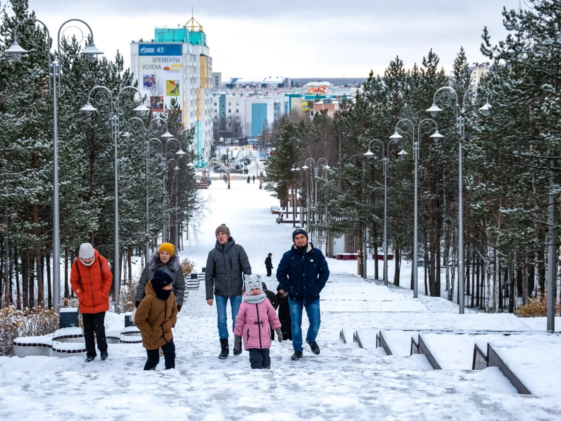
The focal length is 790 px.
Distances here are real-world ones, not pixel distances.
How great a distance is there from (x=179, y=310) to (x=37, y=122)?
679 inches

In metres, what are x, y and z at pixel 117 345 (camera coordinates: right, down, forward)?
(-2.66, 2.20, 12.77)

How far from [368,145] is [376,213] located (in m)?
4.25

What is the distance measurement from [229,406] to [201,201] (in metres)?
66.3

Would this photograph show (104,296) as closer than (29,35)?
Yes

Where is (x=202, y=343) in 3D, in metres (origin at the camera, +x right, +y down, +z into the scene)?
(-1.45, 2.48, 14.63)

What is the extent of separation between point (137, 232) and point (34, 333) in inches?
766

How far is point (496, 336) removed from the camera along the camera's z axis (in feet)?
40.6

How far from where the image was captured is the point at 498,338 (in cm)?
1121

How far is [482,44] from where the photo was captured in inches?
767

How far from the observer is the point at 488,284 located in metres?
40.4

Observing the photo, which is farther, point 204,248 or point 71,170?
point 204,248

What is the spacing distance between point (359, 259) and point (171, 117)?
64.7ft

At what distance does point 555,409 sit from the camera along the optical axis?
6.03 meters

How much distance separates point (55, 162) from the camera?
61.7ft

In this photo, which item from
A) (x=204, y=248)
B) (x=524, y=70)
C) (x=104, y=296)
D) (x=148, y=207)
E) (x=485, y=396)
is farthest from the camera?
(x=204, y=248)

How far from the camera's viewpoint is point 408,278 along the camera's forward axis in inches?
2241

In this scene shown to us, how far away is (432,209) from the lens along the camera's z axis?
39807 mm

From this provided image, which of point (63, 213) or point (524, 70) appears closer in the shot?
point (524, 70)

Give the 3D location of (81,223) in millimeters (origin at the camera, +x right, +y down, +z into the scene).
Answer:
(-6837, 461, 26772)

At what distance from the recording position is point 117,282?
2885 centimetres

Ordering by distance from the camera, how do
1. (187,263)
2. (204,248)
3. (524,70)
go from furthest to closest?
(204,248) > (187,263) > (524,70)

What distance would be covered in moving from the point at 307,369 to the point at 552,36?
12024 millimetres
